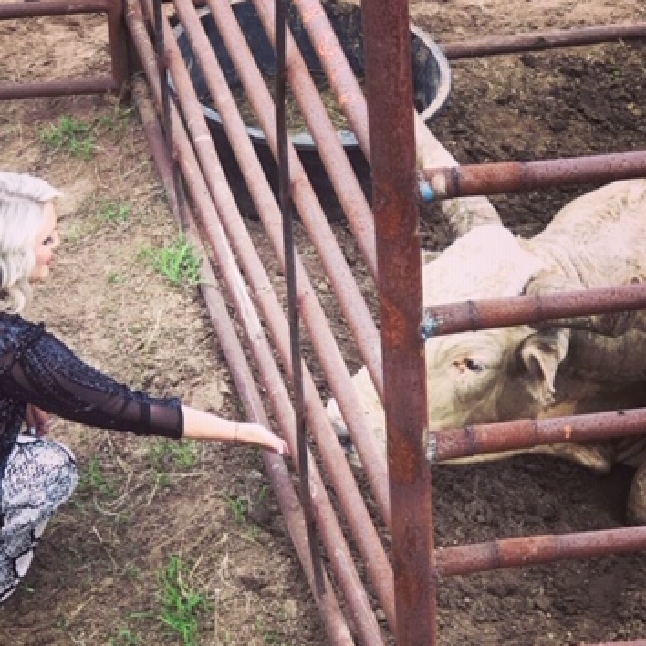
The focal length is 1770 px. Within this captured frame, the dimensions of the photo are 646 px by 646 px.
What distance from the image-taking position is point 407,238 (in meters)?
2.76

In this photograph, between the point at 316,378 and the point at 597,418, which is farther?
the point at 316,378

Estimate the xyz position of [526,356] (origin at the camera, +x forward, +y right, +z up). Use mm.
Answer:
(4455, 511, -85)

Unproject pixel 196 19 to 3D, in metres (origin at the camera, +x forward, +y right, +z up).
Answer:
(4.63, -0.33, 0.79)

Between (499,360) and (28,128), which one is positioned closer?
(499,360)

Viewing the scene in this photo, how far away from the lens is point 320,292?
211 inches

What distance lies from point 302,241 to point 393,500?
2.64m

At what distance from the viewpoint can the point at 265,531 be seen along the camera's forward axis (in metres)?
4.27

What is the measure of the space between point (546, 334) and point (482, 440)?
1609mm

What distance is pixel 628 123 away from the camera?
6.46 metres

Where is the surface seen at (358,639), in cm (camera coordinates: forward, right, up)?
(399, 8, -71)

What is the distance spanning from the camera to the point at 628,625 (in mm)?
4298

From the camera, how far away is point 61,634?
407cm

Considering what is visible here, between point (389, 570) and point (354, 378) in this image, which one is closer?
point (389, 570)

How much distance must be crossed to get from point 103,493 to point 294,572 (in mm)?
581

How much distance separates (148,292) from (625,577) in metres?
1.57

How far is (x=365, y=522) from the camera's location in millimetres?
3409

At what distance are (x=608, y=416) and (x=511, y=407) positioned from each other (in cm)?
176

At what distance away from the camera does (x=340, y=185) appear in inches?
121

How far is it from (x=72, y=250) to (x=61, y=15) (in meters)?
1.40

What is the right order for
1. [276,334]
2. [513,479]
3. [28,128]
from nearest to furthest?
[276,334]
[513,479]
[28,128]

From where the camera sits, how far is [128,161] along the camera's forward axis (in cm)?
568

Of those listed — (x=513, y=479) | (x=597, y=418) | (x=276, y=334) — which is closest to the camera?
(x=597, y=418)
